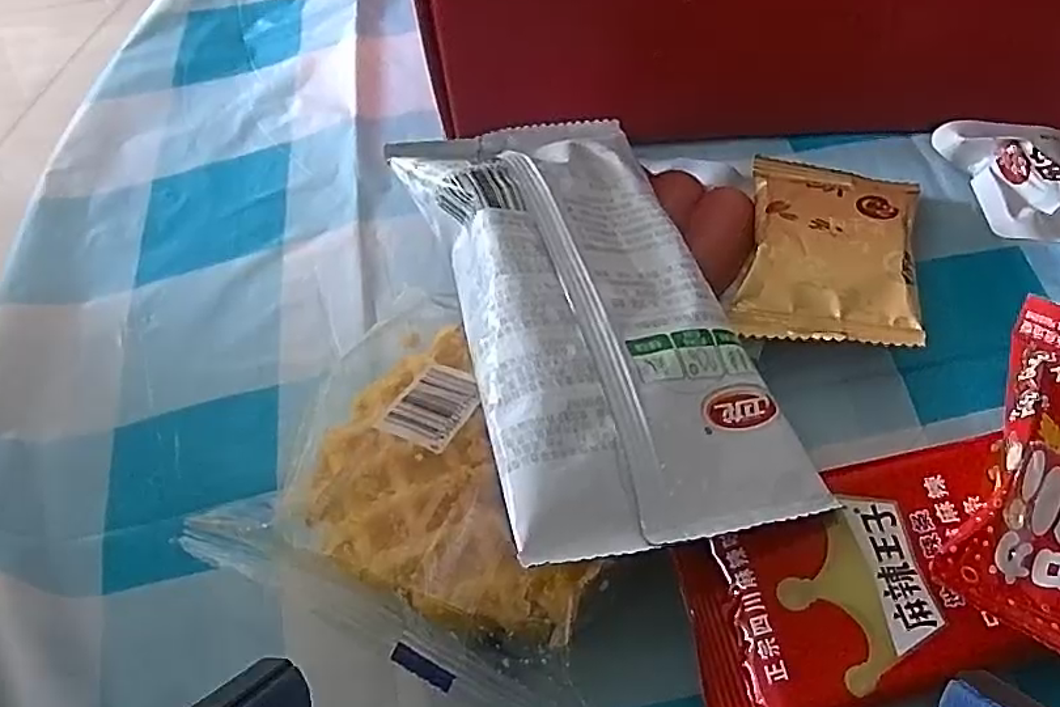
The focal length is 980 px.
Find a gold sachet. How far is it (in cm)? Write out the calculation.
Location: (832, 269)
Endpoints: (756, 247), (912, 257)
Size in the image = sqrt((912 - 756)^2 + (257 - 247)^2) = 156 px
Actual size ≈ 4.3 cm
Depth = focal length * actual size / size in the image = 980 * 4.3 / 156 = 27.0 cm
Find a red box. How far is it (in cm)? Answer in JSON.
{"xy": [709, 3], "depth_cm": 26.1}
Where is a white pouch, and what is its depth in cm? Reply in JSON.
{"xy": [636, 428], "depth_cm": 20.4}
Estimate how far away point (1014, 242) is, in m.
0.28
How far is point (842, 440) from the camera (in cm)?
24.3
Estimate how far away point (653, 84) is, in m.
0.28
